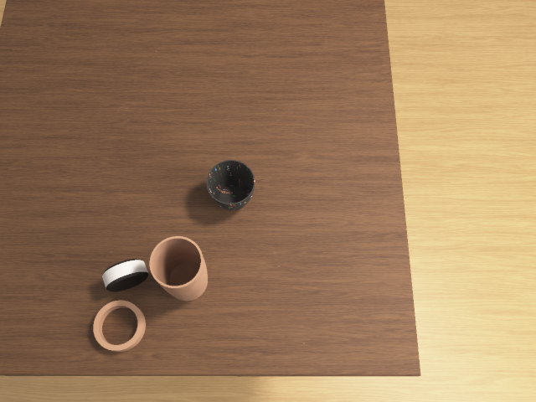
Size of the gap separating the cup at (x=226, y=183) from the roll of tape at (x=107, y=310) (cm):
25.9
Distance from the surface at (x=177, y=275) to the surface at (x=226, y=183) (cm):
22.5
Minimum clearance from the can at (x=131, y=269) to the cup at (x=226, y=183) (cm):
18.5
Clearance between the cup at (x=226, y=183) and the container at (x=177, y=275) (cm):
10.9
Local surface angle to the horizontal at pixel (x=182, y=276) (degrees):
0
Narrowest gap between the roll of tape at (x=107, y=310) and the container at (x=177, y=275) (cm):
6.6
